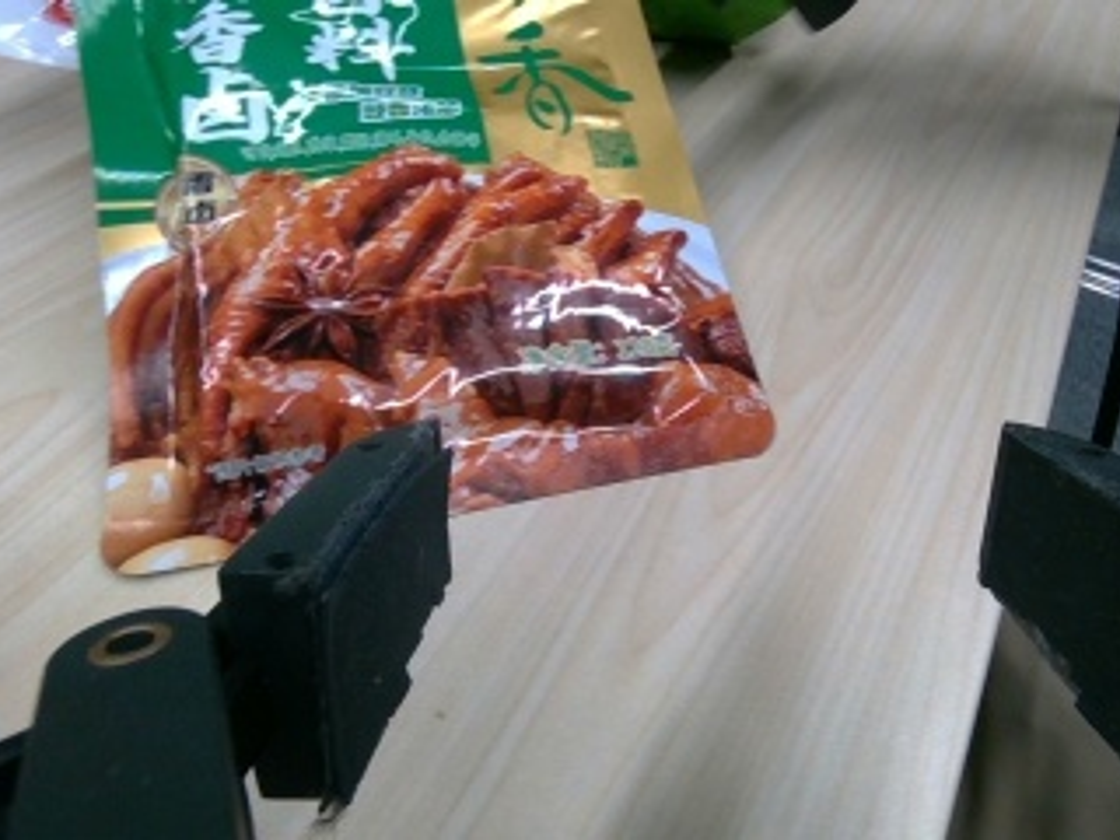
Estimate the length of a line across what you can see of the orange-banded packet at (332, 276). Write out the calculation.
Actual size ≈ 15.8 cm
Endpoints: (105, 287), (720, 259)
Size in the image = √((720 - 105)² + (287 - 259)²) = 616 px
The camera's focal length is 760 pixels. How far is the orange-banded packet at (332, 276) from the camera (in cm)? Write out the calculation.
Depth = focal length × actual size / size in the image = 760 × 15.8 / 616 = 19.5 cm
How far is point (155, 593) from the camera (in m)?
0.166
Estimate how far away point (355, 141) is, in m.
0.203
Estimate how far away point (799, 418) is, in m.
0.206
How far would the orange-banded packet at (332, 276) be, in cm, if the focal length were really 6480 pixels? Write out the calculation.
Depth = focal length × actual size / size in the image = 6480 × 15.8 / 616 = 166.2 cm
